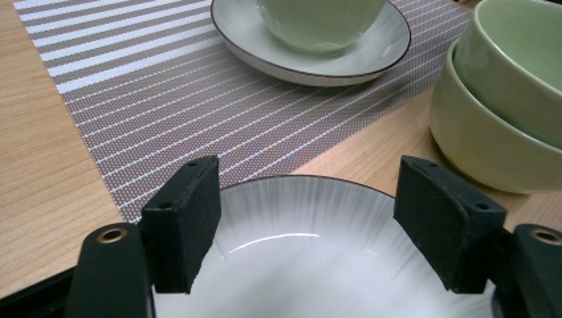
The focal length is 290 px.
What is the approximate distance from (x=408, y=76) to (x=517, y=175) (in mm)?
142

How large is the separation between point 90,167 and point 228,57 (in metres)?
0.145

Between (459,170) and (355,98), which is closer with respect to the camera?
(459,170)

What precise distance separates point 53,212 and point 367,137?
0.682 ft

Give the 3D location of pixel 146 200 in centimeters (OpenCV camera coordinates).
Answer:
(-8.0, 2.4, 17.0)

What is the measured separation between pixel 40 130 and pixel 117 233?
0.590ft

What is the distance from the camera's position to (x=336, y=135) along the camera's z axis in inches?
8.53

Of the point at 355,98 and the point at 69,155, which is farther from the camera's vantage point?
the point at 355,98

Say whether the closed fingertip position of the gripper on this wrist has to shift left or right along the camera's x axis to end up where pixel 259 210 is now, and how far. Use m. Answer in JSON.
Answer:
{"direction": "left", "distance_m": 0.021}

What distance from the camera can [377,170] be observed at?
7.94 inches

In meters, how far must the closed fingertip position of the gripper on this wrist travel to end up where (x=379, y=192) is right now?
0.050

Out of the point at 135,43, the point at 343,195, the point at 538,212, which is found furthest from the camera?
the point at 135,43

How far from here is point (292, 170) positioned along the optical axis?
194 mm

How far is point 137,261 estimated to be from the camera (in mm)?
57

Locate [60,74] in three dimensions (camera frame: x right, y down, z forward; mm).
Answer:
(-174, -67, 224)

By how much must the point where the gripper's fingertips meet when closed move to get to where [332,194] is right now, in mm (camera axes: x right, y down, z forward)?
(16, 10, 32)

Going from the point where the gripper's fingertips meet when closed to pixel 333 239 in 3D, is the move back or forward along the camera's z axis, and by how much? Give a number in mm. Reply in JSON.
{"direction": "forward", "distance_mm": 37}

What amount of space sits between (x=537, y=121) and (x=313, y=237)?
0.406 ft

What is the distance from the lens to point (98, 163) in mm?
181

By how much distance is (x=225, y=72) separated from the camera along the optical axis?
0.246m

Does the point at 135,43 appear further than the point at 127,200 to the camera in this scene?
Yes

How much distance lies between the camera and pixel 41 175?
0.566 feet

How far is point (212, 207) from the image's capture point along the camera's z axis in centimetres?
9.1

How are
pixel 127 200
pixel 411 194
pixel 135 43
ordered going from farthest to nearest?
1. pixel 135 43
2. pixel 127 200
3. pixel 411 194

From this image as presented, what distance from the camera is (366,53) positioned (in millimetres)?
270

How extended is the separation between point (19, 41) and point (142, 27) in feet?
0.321

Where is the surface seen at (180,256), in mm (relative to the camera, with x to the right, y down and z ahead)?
(-24, 23, 69)
